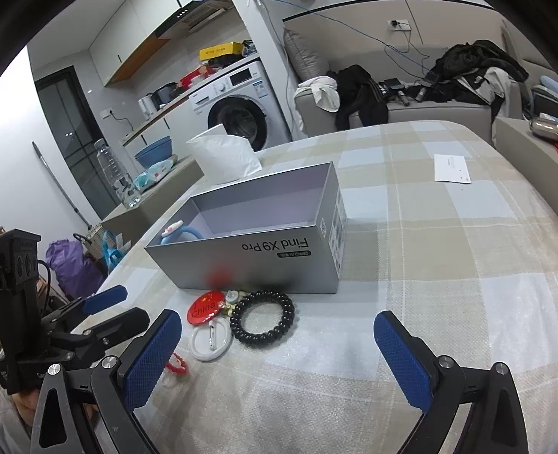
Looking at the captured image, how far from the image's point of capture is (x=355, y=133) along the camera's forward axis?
18.06 inches

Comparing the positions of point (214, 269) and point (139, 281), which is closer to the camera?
point (214, 269)

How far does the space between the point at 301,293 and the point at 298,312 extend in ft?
0.056

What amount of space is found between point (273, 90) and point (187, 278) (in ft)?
4.622

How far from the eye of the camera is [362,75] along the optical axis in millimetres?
1089

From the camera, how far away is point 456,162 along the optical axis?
23.8 cm

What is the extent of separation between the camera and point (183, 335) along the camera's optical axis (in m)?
0.178

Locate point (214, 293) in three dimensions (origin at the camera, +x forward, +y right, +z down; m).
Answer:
(0.202, -0.060, 0.061)

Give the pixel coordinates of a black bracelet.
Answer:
(263,318)

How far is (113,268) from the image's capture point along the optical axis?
1.269 ft

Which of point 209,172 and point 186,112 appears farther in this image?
point 186,112

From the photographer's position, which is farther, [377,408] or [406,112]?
[406,112]

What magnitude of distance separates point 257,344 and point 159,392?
96 millimetres

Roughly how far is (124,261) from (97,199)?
79.99 inches

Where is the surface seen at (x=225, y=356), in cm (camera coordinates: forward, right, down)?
(14.8, -4.0, 9.5)

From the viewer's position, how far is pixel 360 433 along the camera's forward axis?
7.7cm

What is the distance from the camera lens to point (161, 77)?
72.13 inches

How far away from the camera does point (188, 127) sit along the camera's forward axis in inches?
63.76
